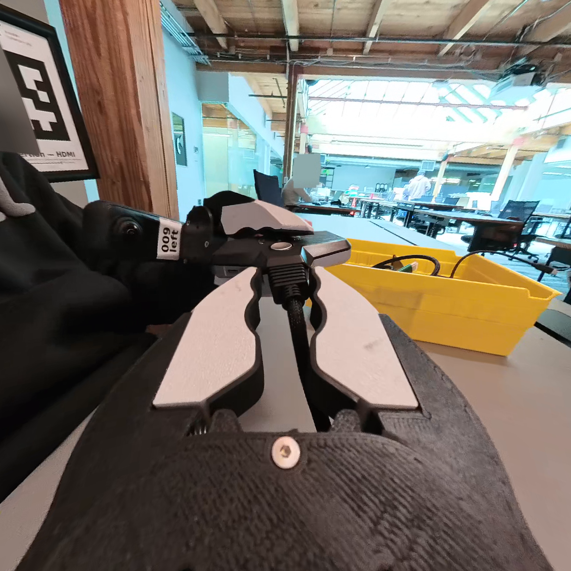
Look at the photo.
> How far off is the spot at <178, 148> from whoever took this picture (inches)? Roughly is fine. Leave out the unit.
167
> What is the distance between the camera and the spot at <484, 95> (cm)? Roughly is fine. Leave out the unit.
467
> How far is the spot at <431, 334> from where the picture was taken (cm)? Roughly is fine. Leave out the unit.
34
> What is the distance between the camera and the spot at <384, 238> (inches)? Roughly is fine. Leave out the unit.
41
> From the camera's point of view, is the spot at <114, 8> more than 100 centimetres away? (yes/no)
no
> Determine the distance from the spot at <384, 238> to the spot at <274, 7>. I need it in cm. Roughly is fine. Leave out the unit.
478
